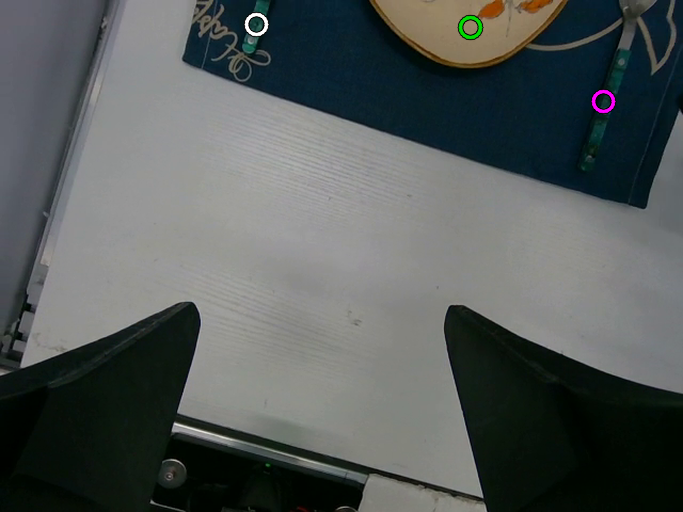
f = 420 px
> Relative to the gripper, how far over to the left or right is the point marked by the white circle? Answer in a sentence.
Centering the tool tip on the point marked by the white circle calls for a sideways translation of 0.067 meters to the left.
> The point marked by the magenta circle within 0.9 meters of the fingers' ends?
Yes.
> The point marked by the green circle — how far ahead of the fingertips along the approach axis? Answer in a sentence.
Looking down the gripper's axis, the fingertips are behind the point marked by the green circle by 0.318 meters.
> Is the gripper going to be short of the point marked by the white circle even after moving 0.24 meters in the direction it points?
Yes.
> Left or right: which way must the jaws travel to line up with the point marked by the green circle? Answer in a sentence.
For alignment with the point marked by the green circle, the direction of travel is right.
